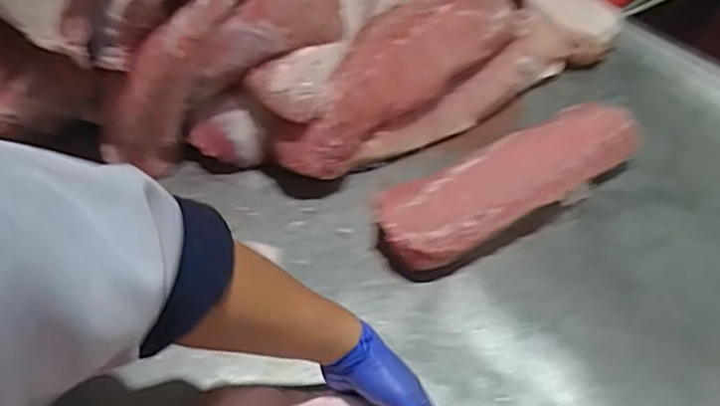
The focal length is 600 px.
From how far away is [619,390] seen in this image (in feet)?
2.139

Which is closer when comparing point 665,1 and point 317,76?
point 317,76

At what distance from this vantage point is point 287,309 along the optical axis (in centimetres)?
47.3

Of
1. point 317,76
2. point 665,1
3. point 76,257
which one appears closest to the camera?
point 76,257

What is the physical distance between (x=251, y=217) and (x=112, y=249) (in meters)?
0.467

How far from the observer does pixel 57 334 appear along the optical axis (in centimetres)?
29.5

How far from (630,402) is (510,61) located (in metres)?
0.520

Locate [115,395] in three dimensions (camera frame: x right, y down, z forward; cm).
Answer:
(-24.6, 19.4, 60.7)

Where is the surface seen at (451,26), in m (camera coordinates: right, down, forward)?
(0.130, -0.250, 0.852)

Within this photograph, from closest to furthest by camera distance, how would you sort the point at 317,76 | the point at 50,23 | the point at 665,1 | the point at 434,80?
the point at 50,23, the point at 317,76, the point at 434,80, the point at 665,1

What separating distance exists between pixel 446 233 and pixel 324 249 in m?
0.155

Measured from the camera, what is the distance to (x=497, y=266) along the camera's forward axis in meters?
0.754

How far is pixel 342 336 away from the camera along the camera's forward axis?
20.04 inches

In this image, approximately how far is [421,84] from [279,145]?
0.707 feet

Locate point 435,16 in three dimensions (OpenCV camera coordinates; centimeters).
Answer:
(10.6, -26.4, 85.0)

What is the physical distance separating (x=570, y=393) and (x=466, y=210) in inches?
9.51

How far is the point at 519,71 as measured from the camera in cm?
92.9

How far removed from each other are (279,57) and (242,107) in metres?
0.091

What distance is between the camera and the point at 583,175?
0.811 metres

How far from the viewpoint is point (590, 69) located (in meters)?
0.978

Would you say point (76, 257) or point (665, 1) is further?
point (665, 1)

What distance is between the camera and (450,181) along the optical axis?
760 millimetres

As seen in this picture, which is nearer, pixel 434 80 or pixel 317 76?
pixel 317 76
